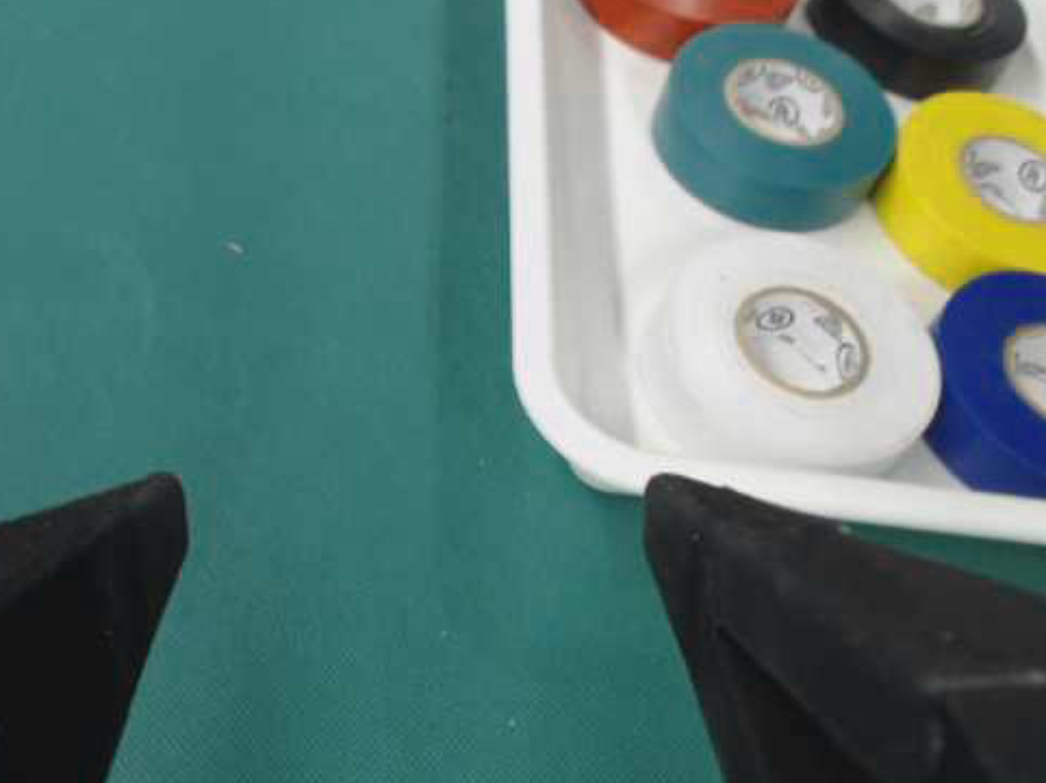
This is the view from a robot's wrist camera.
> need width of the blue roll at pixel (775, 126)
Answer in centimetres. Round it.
7 centimetres
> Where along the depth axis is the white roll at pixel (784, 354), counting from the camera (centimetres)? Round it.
37 centimetres
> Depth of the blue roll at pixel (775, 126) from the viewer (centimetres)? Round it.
44 centimetres
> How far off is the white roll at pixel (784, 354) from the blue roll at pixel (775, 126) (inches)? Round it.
4 inches
